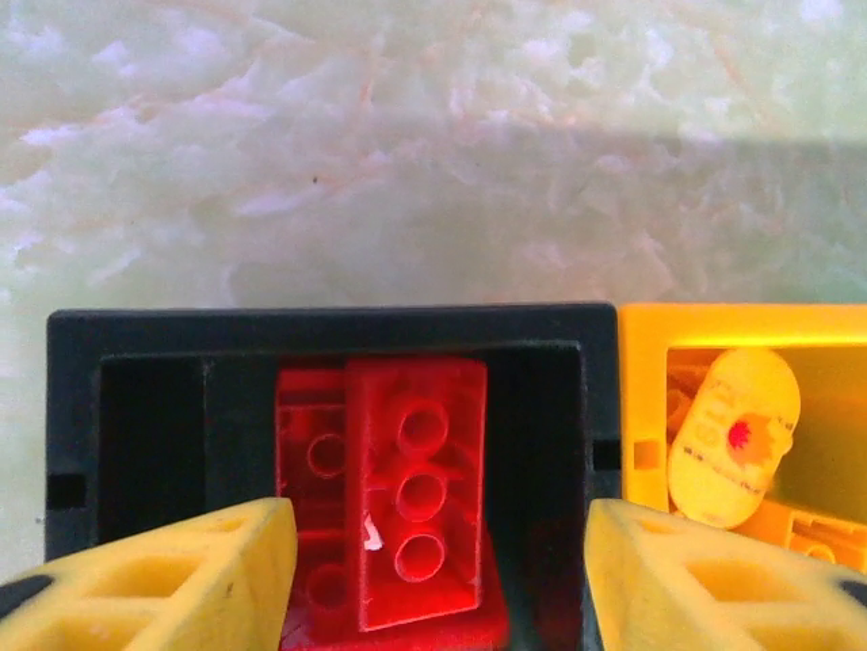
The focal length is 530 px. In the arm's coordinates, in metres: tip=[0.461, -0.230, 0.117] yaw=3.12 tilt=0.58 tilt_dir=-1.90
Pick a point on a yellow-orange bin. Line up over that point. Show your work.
Yellow-orange bin: at (810, 514)
Going straight down, the gripper lands at: (407, 445)
Gap right in the image ≈ 0.133 m
Gap up in the image ≈ -0.026 m
Image right, in the arm's axes = (cos(yaw), sin(yaw)) = (cos(3.12), sin(3.12)) = (-1.000, 0.022)
Image up, in the arm's axes = (-sin(yaw), cos(yaw)) = (-0.022, -1.000)
Move = gap right × image right + gap up × image up = 0.133 × (-1.000, 0.022) + (-0.026) × (-0.022, -1.000) = (-0.132, 0.029) m
Target = tip + move = (0.461, -0.230) + (-0.132, 0.029) = (0.329, -0.201) m
Length of the move = √((-0.132)² + 0.029²) = 0.135 m
Lined up to begin with (within 0.02 m)? 0.135 ≥ 0.02, so no
